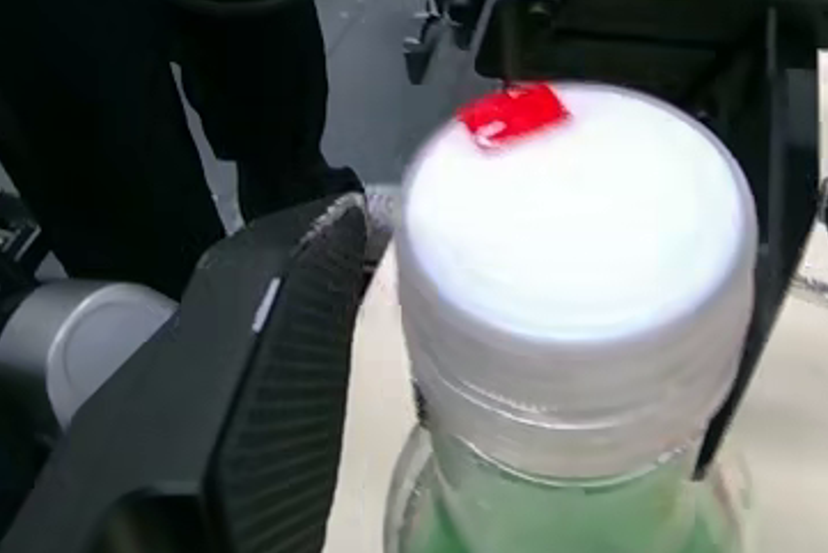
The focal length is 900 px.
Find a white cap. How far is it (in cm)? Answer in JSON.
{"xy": [581, 260], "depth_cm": 8.3}
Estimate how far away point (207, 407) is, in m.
0.06
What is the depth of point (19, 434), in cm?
40.9
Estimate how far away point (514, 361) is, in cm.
7.8
